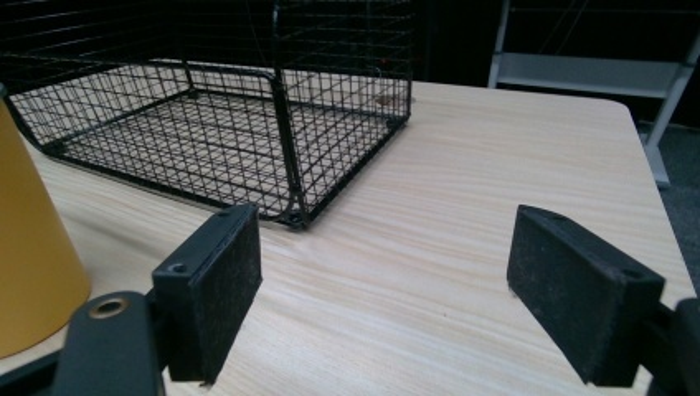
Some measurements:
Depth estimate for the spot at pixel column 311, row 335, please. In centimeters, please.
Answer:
Around 17.1 cm.
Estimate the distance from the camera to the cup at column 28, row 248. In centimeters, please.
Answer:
Around 15.8 cm.
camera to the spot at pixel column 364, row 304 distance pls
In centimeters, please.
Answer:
Around 18.5 cm.
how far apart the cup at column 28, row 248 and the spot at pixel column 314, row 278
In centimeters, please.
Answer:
Around 13.3 cm.
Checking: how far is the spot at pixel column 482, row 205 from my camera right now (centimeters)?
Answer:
Around 25.2 cm.
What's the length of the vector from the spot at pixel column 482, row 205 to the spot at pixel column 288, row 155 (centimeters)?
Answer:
Around 14.2 cm.
